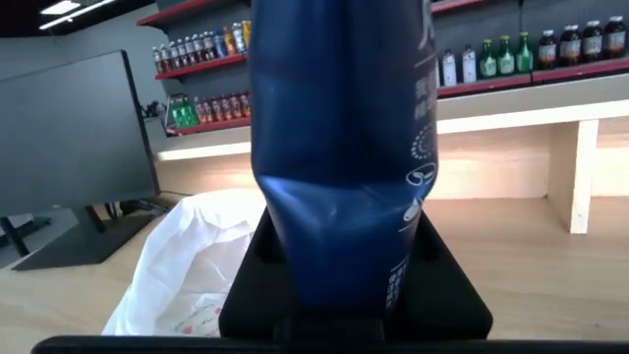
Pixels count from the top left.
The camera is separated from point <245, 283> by 2.9 in.
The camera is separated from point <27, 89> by 24.6 in.
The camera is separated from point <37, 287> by 25.1 in.
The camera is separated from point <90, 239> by 30.4 in.
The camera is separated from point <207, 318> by 17.5 in.
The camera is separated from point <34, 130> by 25.8 in.
